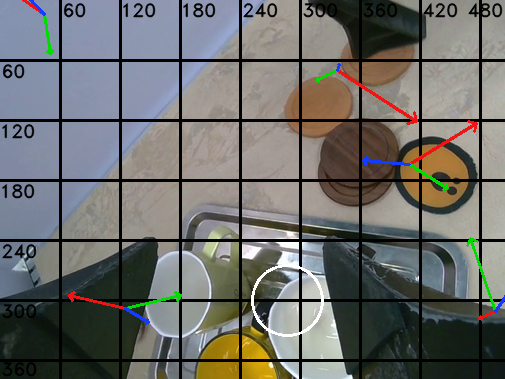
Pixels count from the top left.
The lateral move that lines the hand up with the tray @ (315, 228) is 8.2 centimetres right.
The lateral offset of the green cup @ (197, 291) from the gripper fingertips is 5.3 centimetres left.
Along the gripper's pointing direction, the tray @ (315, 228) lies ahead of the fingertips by 14.0 centimetres.
